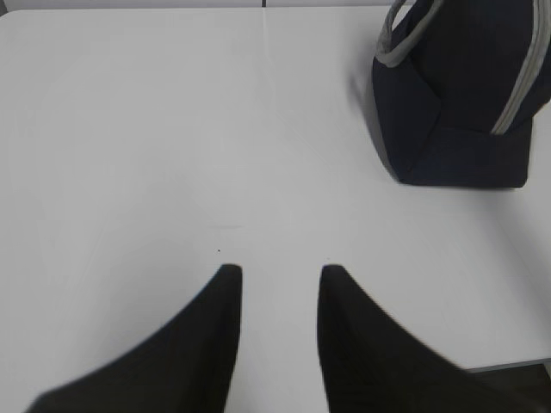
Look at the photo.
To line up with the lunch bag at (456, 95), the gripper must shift right.
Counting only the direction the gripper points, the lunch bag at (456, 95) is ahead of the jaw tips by 29.9 centimeters.
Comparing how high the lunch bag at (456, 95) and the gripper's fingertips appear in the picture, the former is higher.
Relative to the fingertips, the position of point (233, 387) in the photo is lower.
